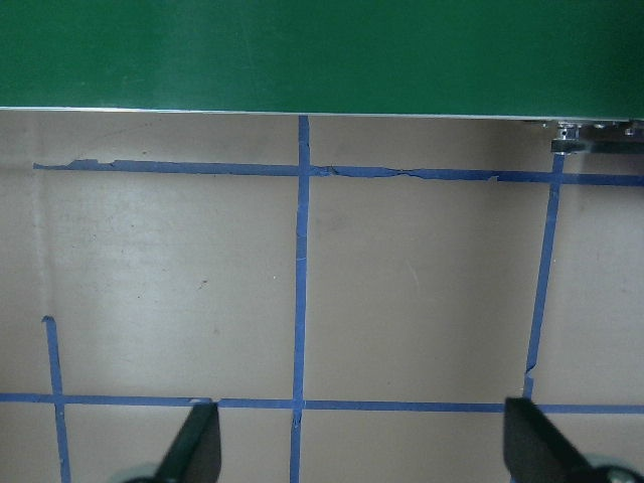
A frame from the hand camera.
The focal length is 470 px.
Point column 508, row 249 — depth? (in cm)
Roughly 44.5 centimetres.

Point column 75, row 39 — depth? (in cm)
Roughly 33.8 centimetres.

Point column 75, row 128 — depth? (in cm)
Roughly 41.8 centimetres.

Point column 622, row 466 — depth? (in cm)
Roughly 48.9 centimetres.

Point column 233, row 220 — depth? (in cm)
Roughly 43.7 centimetres.

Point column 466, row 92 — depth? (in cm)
Roughly 34.6 centimetres.

